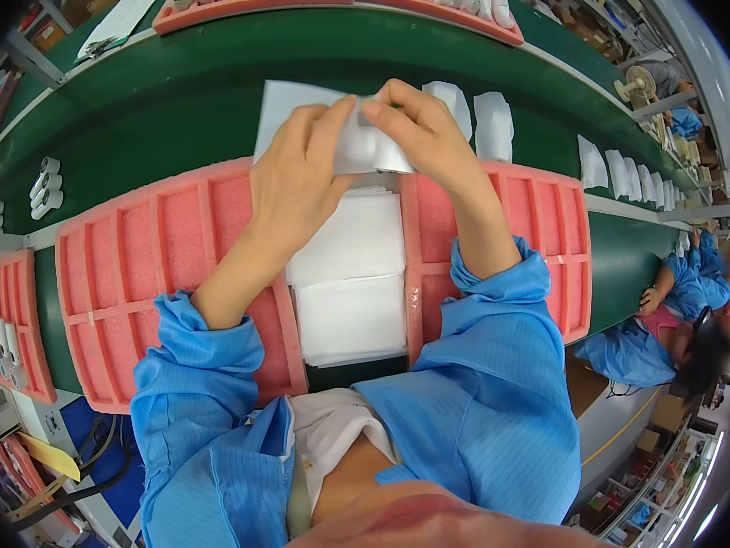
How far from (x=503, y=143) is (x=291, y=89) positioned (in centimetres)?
37.0

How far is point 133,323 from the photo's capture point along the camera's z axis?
29.4 cm

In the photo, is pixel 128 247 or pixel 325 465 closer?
pixel 325 465

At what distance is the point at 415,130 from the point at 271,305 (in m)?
0.269

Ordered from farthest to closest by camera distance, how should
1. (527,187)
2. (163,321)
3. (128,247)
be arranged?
1. (527,187)
2. (128,247)
3. (163,321)

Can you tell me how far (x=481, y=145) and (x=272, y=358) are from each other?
18.71 inches

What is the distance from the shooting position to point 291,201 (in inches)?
8.28

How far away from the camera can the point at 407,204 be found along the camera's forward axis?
1.223ft

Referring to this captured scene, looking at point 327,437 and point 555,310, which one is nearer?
point 327,437

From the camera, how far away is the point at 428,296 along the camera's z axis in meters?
0.399

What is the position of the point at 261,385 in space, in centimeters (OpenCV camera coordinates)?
(-14.0, 15.2, 34.0)

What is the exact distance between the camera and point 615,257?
1.805 ft

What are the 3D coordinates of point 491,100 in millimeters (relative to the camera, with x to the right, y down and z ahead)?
(231, -313, 396)

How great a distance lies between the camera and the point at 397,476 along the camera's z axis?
0.162 metres

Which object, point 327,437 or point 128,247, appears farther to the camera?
point 128,247

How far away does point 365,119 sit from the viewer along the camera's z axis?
18.9cm

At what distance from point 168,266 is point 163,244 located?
31 millimetres

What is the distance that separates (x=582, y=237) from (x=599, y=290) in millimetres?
221

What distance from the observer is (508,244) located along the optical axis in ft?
0.915

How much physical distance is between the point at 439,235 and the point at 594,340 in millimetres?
900

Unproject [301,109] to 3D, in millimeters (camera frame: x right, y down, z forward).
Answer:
(-49, -129, 188)

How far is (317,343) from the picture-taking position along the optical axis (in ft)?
1.188

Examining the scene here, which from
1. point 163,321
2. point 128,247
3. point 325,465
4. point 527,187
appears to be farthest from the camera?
point 527,187
